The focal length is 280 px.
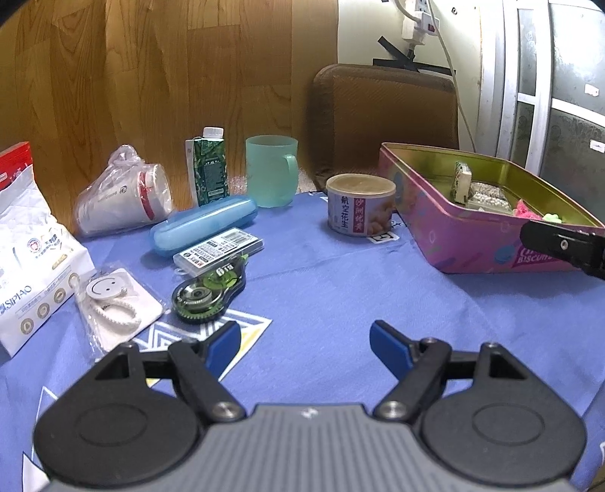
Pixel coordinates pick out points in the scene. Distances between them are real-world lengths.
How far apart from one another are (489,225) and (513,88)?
58.2 cm

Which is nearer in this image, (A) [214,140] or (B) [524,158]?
(A) [214,140]

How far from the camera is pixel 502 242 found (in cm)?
23.8

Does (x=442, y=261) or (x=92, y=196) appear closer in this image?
(x=442, y=261)

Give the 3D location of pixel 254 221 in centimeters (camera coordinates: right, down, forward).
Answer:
(-7.4, -5.2, 37.2)

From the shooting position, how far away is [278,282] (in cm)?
25.8

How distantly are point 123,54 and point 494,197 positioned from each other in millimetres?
675

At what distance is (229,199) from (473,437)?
357 millimetres

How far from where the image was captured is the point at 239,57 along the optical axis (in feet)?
1.236

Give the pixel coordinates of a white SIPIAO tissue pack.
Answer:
(30, 261)

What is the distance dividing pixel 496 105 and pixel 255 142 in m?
0.618

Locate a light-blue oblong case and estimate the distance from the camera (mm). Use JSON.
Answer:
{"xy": [204, 227], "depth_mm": 310}

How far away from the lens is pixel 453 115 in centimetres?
52.6

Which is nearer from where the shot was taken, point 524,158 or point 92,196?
point 92,196

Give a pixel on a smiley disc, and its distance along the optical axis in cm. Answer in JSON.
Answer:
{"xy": [106, 287], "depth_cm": 22.2}

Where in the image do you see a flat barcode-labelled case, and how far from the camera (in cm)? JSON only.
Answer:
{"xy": [218, 251], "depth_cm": 28.3}

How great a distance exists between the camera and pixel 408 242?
0.311 metres

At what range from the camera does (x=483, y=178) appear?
0.502 meters

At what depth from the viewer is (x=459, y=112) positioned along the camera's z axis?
0.562 metres

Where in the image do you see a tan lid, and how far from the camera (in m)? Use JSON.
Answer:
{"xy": [360, 184], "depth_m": 0.334}

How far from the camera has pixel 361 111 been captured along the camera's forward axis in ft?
1.528

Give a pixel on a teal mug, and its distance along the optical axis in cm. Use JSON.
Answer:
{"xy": [270, 170], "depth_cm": 38.8}

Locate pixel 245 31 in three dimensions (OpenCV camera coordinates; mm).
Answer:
(-107, -387, 351)
